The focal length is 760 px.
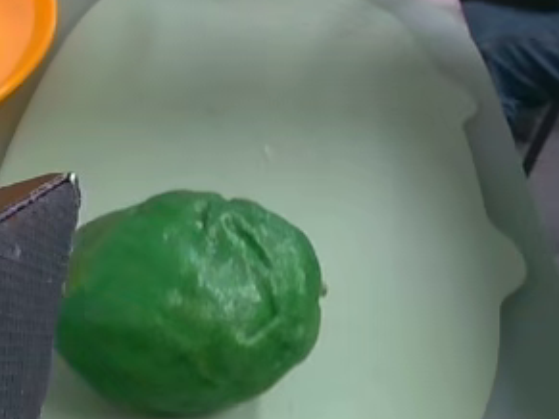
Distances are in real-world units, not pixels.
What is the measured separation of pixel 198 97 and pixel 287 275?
0.469ft

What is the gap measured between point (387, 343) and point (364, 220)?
5.3cm

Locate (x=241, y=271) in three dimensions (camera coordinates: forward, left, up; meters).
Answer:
(0.177, 0.009, -0.014)

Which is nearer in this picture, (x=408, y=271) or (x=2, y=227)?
(x=2, y=227)

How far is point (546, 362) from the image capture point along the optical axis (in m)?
0.236

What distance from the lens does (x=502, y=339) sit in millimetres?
240

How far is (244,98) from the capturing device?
1.019ft

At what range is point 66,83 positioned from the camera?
298 millimetres

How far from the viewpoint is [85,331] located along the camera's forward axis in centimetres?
17.3

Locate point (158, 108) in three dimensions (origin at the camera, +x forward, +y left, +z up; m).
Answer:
(0.296, 0.047, 0.040)

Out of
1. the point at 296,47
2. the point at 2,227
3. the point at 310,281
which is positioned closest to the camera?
the point at 2,227

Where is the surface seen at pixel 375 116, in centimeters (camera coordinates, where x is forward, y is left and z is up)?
(31.6, -4.0, 3.9)

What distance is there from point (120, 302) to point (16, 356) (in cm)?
9.0

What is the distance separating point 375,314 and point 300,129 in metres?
0.093

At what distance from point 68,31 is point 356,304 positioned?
0.590 ft

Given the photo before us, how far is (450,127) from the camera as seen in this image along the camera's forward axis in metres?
0.318

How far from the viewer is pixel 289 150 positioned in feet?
0.956

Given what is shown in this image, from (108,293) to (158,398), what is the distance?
2.8cm

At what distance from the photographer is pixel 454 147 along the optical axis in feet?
1.013

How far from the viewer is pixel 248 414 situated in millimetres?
207

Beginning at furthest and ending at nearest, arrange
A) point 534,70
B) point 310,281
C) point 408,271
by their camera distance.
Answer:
1. point 534,70
2. point 408,271
3. point 310,281

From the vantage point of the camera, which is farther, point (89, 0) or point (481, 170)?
point (89, 0)

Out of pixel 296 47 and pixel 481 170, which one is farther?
pixel 296 47
